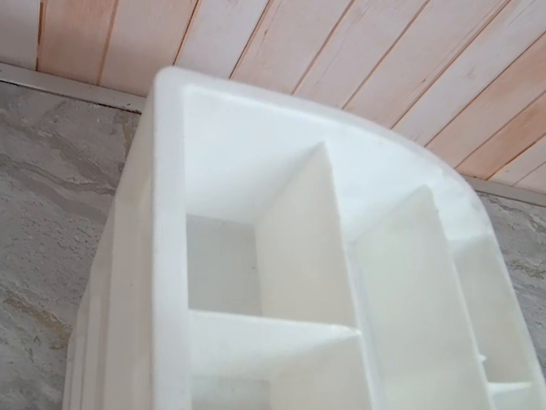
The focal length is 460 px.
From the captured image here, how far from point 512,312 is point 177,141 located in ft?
0.54

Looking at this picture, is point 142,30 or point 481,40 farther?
point 481,40

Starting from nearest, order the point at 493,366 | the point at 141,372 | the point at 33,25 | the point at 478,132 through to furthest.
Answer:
the point at 141,372
the point at 493,366
the point at 33,25
the point at 478,132

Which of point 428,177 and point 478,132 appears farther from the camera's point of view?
point 478,132

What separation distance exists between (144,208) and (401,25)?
0.44m

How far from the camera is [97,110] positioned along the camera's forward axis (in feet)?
1.44

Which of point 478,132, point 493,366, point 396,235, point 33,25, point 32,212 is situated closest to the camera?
point 493,366

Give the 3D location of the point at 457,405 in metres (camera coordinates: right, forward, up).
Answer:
(0.070, 0.198, -0.075)

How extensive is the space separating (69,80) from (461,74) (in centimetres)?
41.9

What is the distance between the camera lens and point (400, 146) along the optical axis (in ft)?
0.70

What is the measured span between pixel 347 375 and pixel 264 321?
0.04 m

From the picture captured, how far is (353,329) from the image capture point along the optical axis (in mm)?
175

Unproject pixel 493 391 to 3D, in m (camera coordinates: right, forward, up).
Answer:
(0.085, 0.202, -0.070)

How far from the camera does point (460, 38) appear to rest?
0.53m

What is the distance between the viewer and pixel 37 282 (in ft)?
1.08

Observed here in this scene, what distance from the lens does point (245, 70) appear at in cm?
50.4

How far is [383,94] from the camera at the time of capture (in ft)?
1.86

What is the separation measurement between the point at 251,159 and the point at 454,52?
0.41 m

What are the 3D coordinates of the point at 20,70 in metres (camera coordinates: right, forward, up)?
(-0.247, 0.421, 0.124)

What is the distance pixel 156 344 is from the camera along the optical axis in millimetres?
95

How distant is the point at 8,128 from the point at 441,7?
1.375 feet

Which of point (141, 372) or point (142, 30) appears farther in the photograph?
point (142, 30)

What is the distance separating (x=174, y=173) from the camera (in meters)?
0.13
